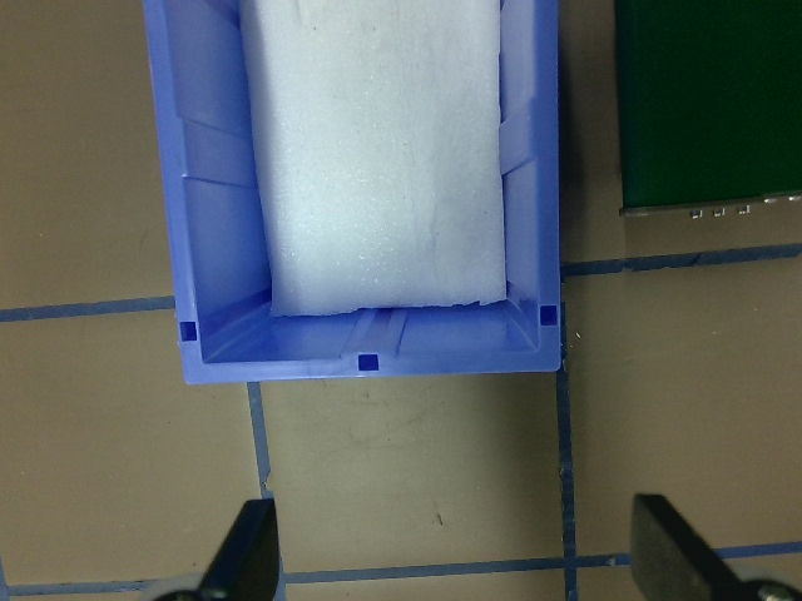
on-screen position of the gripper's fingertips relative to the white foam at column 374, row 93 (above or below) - Below
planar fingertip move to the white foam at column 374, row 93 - Left 35 millimetres, up 170 millimetres
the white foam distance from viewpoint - 387 millimetres
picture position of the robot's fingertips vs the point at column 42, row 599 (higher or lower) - Higher
